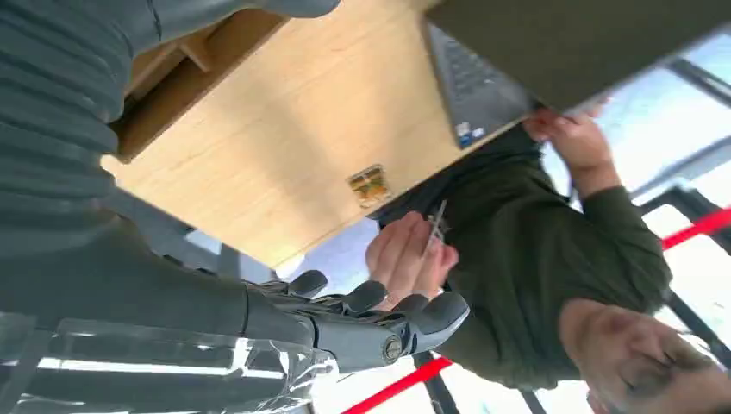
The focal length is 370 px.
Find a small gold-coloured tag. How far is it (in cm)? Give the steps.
Position in the image: (367, 185)
Edges: (355, 194), (385, 179)
Apparent size = √((385 − 355)² + (194 − 179)²) = 34 px
Physical size ≈ 5.5 cm
Distance from the camera = focal length × physical size ÷ apparent size = 370 × 5.5 ÷ 34 = 59.9 cm
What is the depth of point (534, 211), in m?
0.775
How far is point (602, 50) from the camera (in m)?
0.250
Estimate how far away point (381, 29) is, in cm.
41.4
